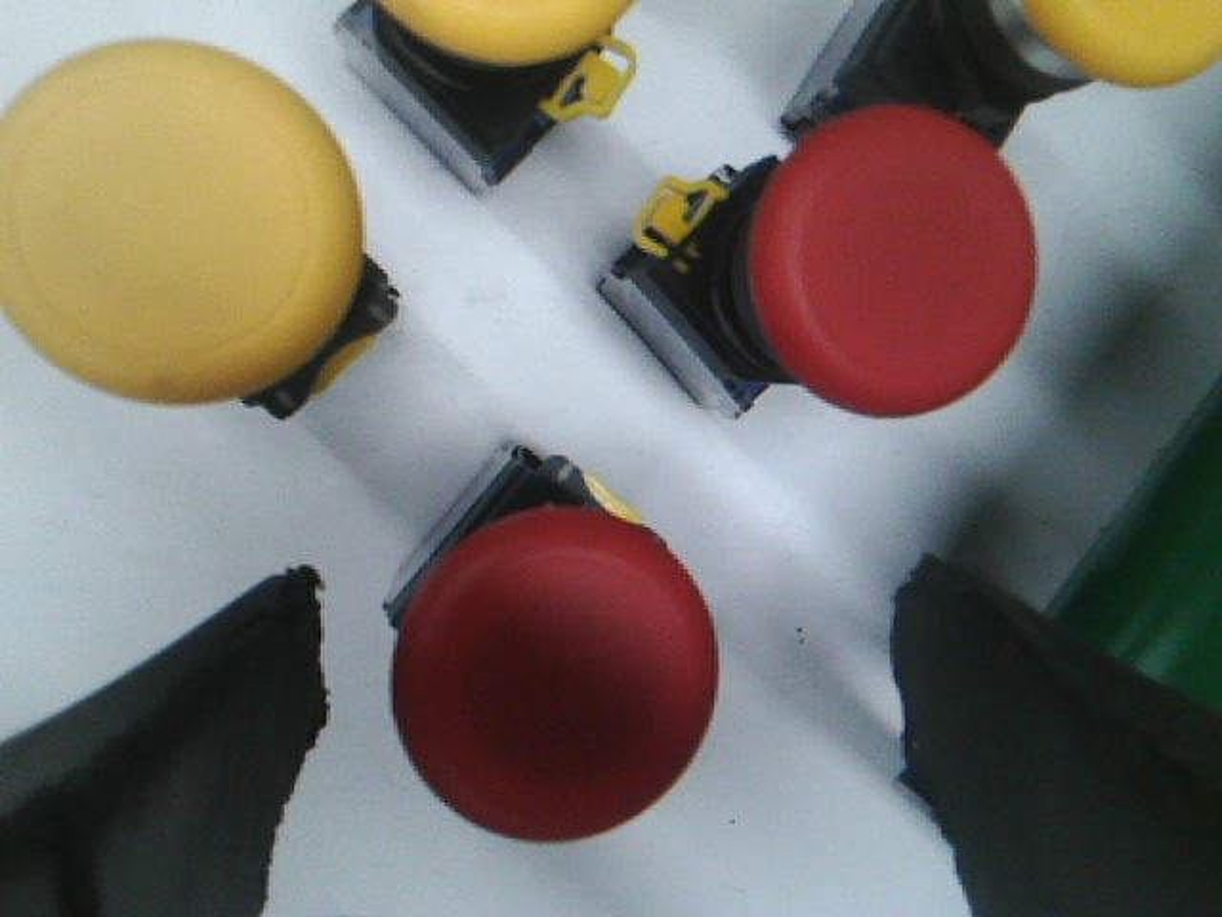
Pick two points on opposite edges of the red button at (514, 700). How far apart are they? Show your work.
Real size ≈ 3.8 cm
Edge pixels: (436, 793), (656, 534)
Size in the image = √((656 - 436)² + (793 - 534)²) = 340 px
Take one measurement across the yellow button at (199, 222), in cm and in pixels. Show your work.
Real size ≈ 3.7 cm
Edge pixels: (199, 44), (199, 402)
Size in the image = 402 - 44 = 358 px
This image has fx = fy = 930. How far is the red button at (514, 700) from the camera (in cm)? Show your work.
Distance from the camera = focal length · real size / size in the image = 930 · 3.8 / 340 = 10.4 cm
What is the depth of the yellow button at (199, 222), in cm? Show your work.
Distance from the camera = focal length · real size / size in the image = 930 · 3.7 / 358 = 9.6 cm
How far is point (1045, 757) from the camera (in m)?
0.085
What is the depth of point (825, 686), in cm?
19.5
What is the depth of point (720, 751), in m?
0.191
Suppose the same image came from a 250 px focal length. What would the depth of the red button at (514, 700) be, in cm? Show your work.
Distance from the camera = focal length · real size / size in the image = 250 · 3.8 / 340 = 2.8 cm
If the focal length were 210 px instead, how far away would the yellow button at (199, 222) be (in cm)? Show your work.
Distance from the camera = focal length · real size / size in the image = 210 · 3.7 / 358 = 2.2 cm
